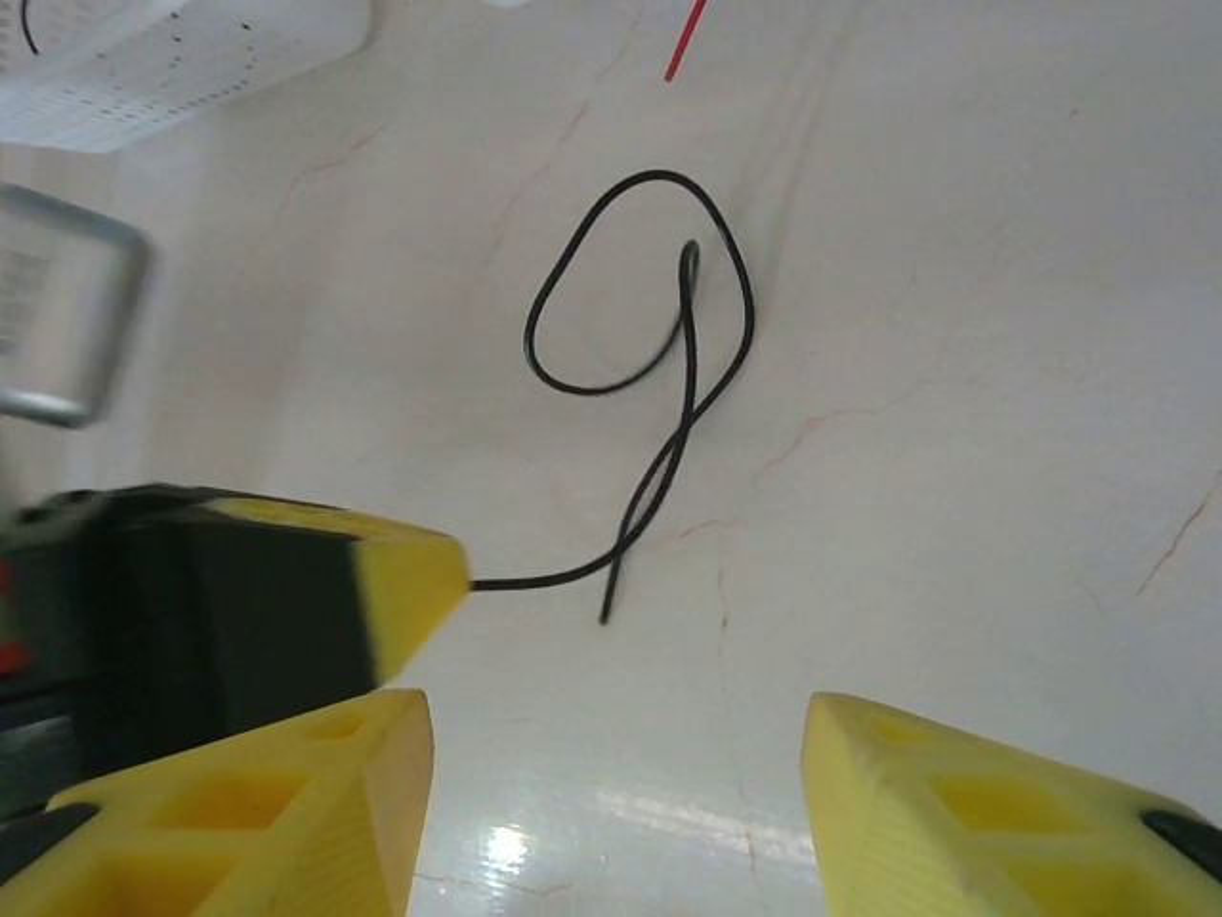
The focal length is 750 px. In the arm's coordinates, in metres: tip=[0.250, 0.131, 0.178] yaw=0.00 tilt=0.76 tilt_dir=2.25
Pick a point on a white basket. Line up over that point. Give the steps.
White basket: at (125, 67)
Where the gripper would land: (885, 610)
Gap right in the picture ≈ -0.324 m
Gap up in the picture ≈ 0.243 m
Picture right, in the arm's axes = (cos(yaw), sin(yaw)) = (cos(0.00), sin(0.00)) = (1.000, 0.000)
Picture up, in the arm's axes = (-sin(yaw), cos(yaw)) = (0.000, 1.000)
Move = gap right × picture right + gap up × picture up = -0.324 × (1.000, 0.000) + 0.243 × (0.000, 1.000) = (-0.324, 0.243) m
New position = tip + move = (0.250, 0.131) + (-0.324, 0.243) = (-0.074, 0.374) m
Distance to move = √((-0.324)² + 0.243²) = 0.405 m
Lined up to begin with (within 0.02 m)? 0.405 ≥ 0.02, so no
